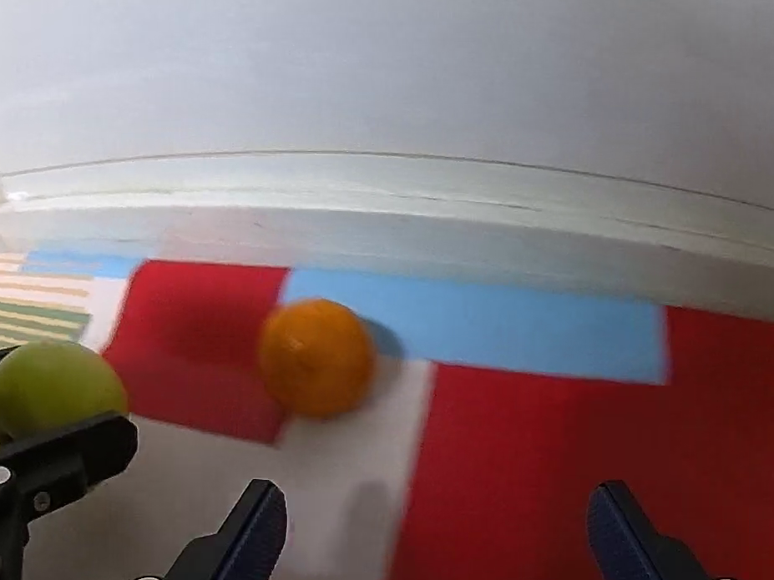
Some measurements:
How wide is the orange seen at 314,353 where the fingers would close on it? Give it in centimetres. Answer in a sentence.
The span of the orange seen at 314,353 from edge to edge is 4.0 cm.
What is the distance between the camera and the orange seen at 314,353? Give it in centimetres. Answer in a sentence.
The orange seen at 314,353 appears at a camera distance of 16.1 cm.
